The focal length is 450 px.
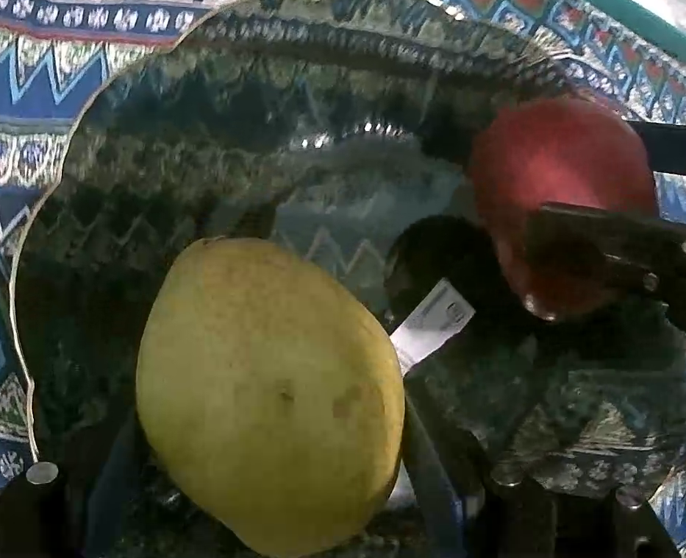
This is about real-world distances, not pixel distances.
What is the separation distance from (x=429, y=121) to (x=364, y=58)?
43 mm

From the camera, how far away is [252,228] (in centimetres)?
17.4

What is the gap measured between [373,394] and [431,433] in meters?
0.02

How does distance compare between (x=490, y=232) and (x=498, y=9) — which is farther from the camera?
(x=498, y=9)

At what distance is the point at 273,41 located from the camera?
0.614 ft

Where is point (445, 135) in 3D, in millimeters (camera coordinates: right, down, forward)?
(50, -66, 200)

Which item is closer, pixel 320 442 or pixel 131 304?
pixel 320 442

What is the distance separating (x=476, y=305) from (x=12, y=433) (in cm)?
18.9

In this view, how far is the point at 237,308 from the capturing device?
85 mm

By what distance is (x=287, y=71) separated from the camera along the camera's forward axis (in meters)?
0.19

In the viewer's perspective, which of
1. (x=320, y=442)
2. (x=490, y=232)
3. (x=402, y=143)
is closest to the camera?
(x=320, y=442)

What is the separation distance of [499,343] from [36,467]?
16.9cm

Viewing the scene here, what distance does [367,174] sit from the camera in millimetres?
187

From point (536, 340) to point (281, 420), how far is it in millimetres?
143

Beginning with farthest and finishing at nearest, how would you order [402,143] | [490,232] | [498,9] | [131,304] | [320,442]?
[498,9] → [402,143] → [131,304] → [490,232] → [320,442]

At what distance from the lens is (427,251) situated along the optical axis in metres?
0.18

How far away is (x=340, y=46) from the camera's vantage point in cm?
19.6

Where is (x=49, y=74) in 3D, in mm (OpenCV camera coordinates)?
(-130, -94, 157)

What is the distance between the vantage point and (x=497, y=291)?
0.19m

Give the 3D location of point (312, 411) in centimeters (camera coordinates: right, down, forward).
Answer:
(-0.5, 2.4, 8.0)

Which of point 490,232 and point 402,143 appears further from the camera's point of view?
point 402,143

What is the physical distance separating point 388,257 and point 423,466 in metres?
0.10

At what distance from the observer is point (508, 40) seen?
0.17 m
